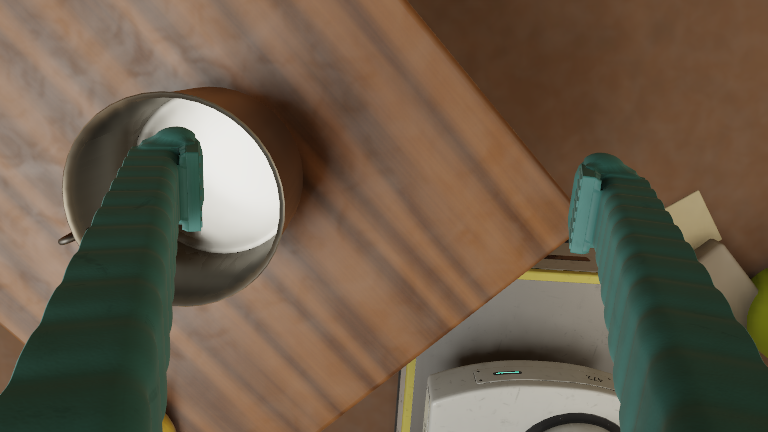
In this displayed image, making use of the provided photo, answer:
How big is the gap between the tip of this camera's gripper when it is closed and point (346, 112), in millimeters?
295

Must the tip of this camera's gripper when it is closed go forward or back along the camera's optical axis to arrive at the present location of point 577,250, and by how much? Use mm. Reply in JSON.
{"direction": "back", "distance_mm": 33}

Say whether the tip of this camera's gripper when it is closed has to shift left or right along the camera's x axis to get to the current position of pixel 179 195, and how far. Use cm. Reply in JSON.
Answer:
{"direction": "left", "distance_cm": 9.5}

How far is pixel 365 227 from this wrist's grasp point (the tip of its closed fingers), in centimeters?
31.3

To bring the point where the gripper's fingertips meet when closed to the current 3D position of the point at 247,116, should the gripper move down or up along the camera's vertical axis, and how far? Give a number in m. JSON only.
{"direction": "up", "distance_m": 0.069}

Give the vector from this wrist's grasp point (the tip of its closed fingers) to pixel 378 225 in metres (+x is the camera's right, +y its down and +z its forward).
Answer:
(-0.008, 0.028, 0.311)

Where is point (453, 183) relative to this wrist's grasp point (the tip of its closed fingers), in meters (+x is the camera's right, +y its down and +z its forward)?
(0.071, -0.017, 0.297)

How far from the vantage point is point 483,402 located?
85.7cm

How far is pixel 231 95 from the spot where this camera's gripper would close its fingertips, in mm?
287

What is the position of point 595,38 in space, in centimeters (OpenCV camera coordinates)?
(42.1, -35.4, 113.1)

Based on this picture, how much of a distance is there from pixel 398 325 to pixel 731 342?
0.540 meters

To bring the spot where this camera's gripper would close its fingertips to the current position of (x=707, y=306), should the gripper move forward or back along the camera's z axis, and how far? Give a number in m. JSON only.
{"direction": "back", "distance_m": 0.169}

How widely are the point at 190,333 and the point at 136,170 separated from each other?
0.468m

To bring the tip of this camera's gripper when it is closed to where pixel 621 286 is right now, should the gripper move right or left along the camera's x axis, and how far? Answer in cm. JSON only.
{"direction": "right", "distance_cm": 6.5}

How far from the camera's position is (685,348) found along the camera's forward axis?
114 mm

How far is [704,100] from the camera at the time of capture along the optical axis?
1163mm

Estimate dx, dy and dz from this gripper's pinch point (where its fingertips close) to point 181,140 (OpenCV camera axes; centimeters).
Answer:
(-10.0, -1.9, -3.0)

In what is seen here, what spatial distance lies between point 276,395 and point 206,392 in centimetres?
8.3

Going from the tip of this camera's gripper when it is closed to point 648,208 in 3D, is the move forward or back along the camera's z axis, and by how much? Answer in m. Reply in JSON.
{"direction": "back", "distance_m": 0.082}

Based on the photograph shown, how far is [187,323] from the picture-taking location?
646 millimetres
